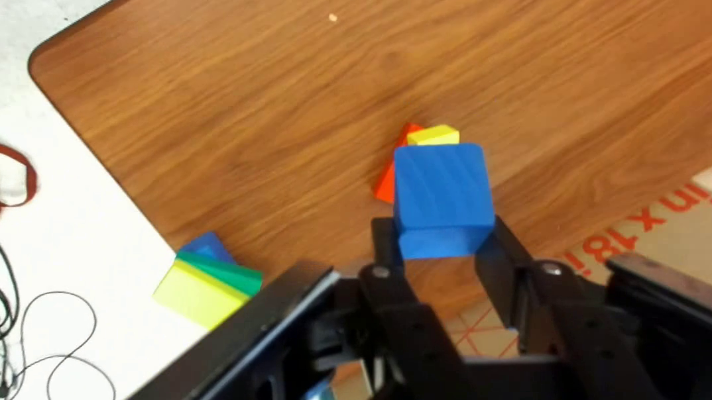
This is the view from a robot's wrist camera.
The distance from the camera to pixel (61,133) is 0.98 m.
The distance from the camera to pixel (141,178) is 0.34 m.
The distance from the camera to pixel (99,196) is 1.03 m.
The distance from the camera to pixel (271,210) is 0.36 m.
The distance from the camera to pixel (331,325) is 0.12 m.
The distance from the camera to pixel (167,116) is 0.33 m.
Seen from the camera, pixel (19,197) lies at a depth of 1.00 m.
The real-world distance between pixel (61,133) and pixel (99,196) is approximately 0.15 m.
